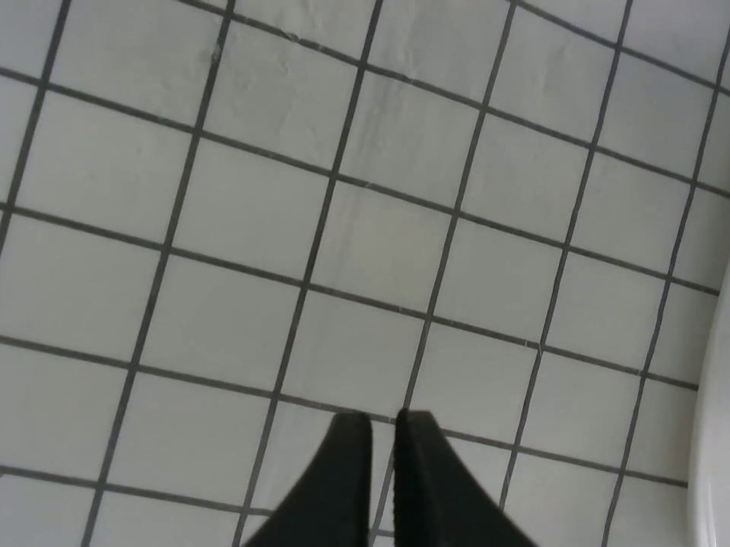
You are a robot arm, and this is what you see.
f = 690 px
> What's the camera depth reading for the surface at x=366, y=504? Measure in centimetres. Roughly is fine.
About 9 centimetres.
> Could you figure out which of the white-black tablecloth at x=246, y=227 and the surface at x=653, y=397 is farther away?
The surface at x=653, y=397.
> Q: distance between the white-black tablecloth at x=246, y=227 and the surface at x=653, y=397? Measure in centimetres. Roughly is fine.
About 17 centimetres.
> Need depth of the surface at x=275, y=219 from the camera. Measure in centimetres. Roughly is fine.
About 23 centimetres.
> Does the surface at x=605, y=523 sit beyond the 20 centimetres mark from the camera?
Yes.
> Say the depth of the surface at x=373, y=134. Measure in centimetres. Roughly is fine.
About 24 centimetres.
